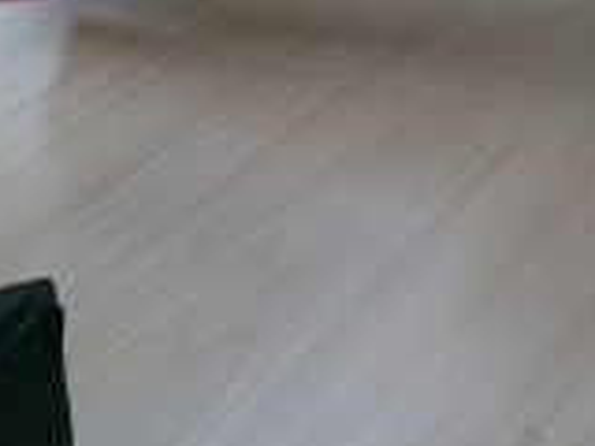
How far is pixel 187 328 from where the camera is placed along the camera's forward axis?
26.8cm

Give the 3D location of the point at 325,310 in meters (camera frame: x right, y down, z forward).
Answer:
(0.010, 0.029, 0.270)

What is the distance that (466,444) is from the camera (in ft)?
0.80

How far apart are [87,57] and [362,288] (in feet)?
0.49

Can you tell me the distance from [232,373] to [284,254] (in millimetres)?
47

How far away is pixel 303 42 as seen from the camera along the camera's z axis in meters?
0.33

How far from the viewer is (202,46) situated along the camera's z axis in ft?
1.09

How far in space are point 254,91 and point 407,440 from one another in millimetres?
149

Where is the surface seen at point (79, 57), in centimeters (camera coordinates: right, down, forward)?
(-8.7, -6.6, 33.2)

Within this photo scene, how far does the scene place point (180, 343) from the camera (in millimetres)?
265

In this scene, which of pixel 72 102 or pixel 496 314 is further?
pixel 72 102

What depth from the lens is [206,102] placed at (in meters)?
0.32

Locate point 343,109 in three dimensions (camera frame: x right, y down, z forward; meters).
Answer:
(0.018, -0.043, 0.314)

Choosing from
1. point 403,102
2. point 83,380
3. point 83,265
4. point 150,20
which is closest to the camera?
point 83,380

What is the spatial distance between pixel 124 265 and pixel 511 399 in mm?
137

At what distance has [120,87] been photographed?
32.3 cm

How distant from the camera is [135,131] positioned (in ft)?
1.02

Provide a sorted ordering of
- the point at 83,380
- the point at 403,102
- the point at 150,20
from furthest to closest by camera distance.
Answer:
the point at 150,20
the point at 403,102
the point at 83,380

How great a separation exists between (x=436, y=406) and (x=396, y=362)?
19 millimetres

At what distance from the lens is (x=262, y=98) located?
31.8cm

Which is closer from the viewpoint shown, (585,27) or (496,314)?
(496,314)

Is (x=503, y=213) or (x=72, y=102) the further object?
(x=72, y=102)

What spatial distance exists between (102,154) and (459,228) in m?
0.14
